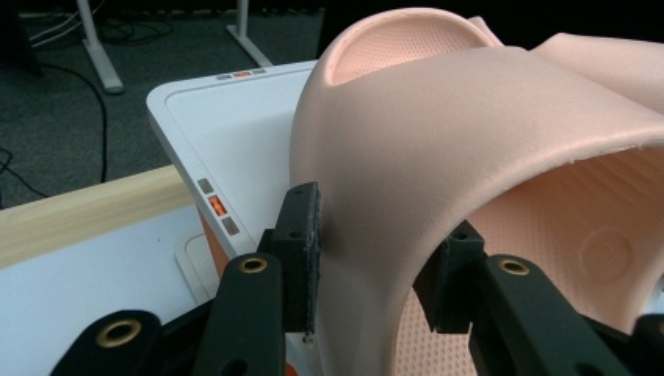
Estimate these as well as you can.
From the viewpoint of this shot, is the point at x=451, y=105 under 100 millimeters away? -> Yes
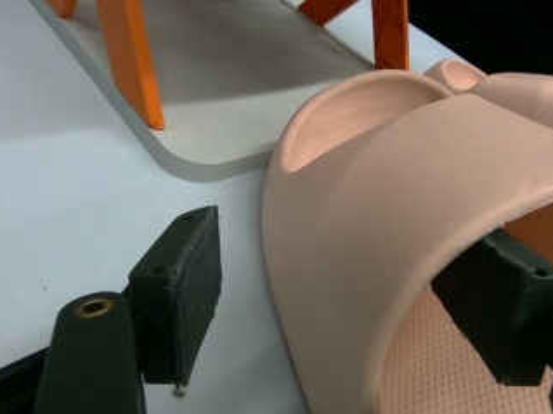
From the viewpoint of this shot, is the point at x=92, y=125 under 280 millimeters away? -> Yes
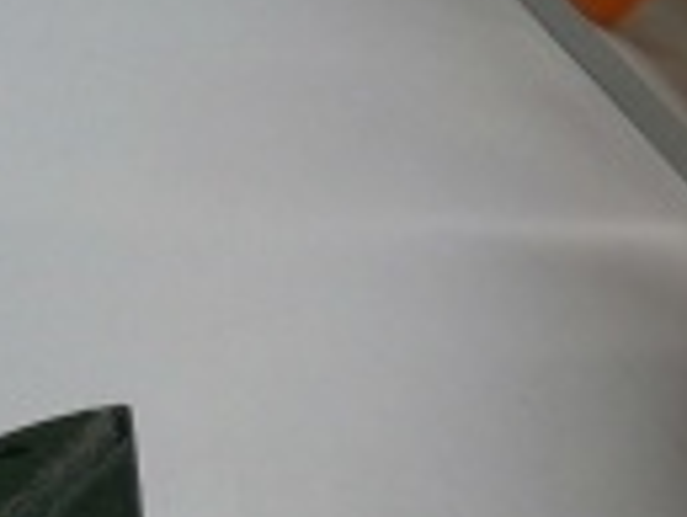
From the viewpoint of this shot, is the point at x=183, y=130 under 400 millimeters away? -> Yes
